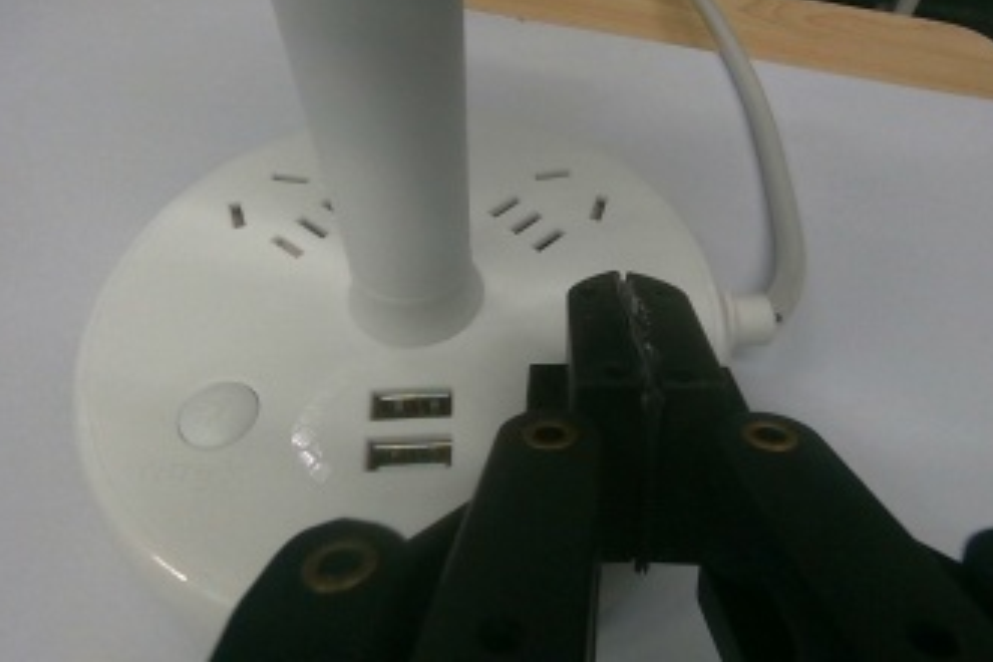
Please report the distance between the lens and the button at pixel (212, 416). Its depth is about 10.3 centimeters.
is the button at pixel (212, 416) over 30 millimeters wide no
